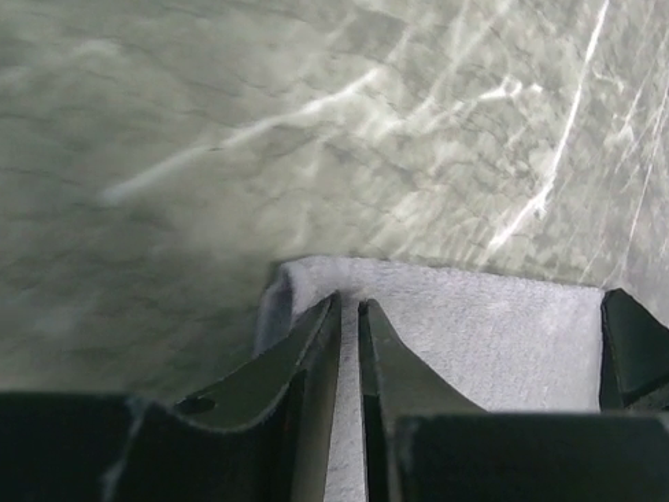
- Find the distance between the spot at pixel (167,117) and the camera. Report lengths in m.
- 0.115 meters
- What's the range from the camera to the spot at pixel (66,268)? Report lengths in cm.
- 10.8 centimeters
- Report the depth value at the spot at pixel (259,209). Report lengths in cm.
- 13.4 centimeters
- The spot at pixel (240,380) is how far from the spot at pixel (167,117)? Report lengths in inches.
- 2.3 inches
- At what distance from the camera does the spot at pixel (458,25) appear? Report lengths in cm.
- 16.8 centimeters
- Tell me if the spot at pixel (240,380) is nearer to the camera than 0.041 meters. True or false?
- false
